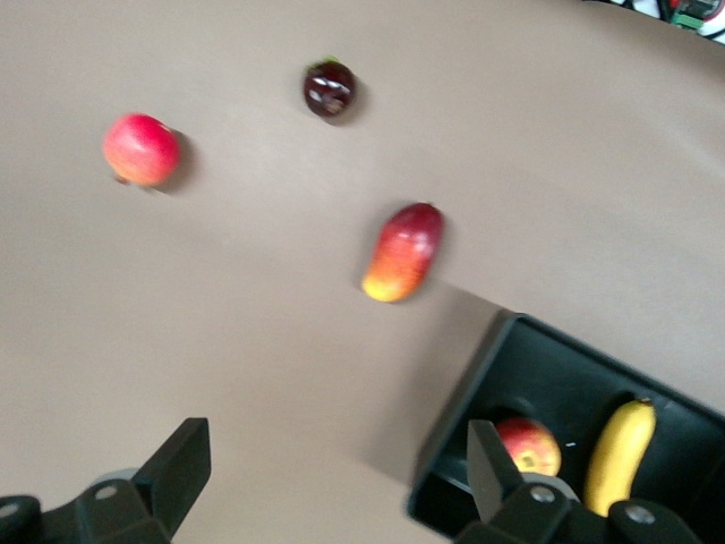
Wrist image vertical direction from the gripper axis for the apple at (529,442) ... Down
the long yellow banana above/below tool axis (wrist cam) ... 0.152 m down
the apple at (529,442) distance from viewpoint ... 0.460 m
the long yellow banana lateral position vs fingertips ... 0.287 m to the right
forward end effector travel left to the long yellow banana ... 0.299 m
